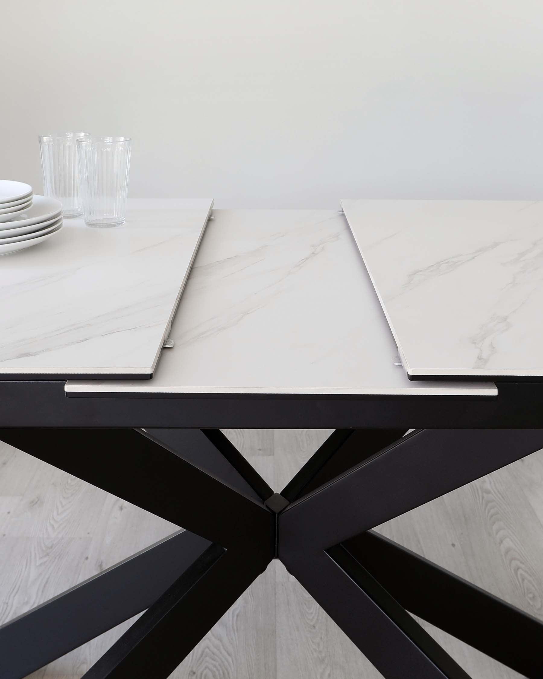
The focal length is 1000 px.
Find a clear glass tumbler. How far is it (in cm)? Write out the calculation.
Position in the image: (104, 178)
Edges: (103, 136), (104, 226)
Apparent size = √((104 - 103)² + (226 - 136)²) = 90 px
Actual size ≈ 12.7 cm
Distance from the camera = focal length × actual size / apparent size = 1000 × 12.7 / 90 = 141.1 cm
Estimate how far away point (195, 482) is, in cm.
125.5
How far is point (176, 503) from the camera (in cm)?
124.8
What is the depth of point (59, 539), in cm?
189.2
